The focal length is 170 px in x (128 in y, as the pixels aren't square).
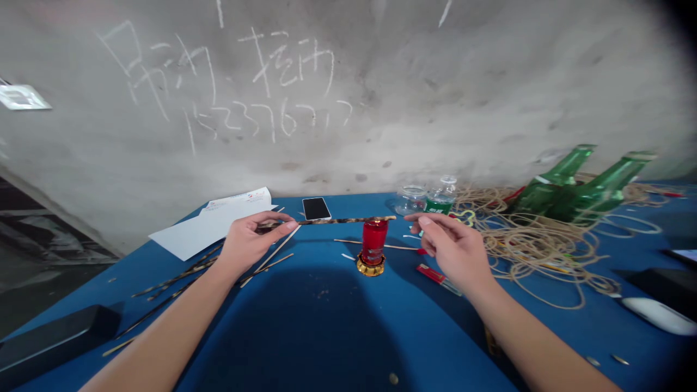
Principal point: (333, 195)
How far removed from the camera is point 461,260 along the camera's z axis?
202mm

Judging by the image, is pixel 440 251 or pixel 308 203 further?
pixel 308 203

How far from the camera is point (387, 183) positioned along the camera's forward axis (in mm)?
702

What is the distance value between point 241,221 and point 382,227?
21.5 cm

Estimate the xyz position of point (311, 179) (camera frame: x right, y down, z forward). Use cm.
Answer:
(-8.9, -8.6, 68.7)

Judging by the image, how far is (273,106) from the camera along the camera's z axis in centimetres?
51.1

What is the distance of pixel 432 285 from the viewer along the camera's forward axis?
0.313 m

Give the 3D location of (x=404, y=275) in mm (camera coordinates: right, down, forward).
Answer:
(137, 207, 333)

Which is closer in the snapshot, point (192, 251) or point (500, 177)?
point (192, 251)

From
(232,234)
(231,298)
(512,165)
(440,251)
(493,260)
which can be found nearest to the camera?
(440,251)

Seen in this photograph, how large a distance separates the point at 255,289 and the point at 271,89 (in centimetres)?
65.0

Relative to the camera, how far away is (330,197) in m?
0.664

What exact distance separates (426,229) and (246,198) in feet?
2.139

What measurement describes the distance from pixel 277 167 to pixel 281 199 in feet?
0.540

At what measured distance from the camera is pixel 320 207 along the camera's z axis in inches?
22.80

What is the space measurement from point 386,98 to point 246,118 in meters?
0.435

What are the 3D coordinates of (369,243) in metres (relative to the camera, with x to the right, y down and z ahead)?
(0.059, 0.105, 0.286)

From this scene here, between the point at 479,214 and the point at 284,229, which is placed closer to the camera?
the point at 284,229

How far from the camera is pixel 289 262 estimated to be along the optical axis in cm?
36.8

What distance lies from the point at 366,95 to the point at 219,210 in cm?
68.8

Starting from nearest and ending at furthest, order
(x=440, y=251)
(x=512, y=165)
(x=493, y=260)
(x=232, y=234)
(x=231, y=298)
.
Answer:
(x=440, y=251) → (x=232, y=234) → (x=231, y=298) → (x=493, y=260) → (x=512, y=165)

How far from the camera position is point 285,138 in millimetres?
576

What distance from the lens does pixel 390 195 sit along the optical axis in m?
0.675
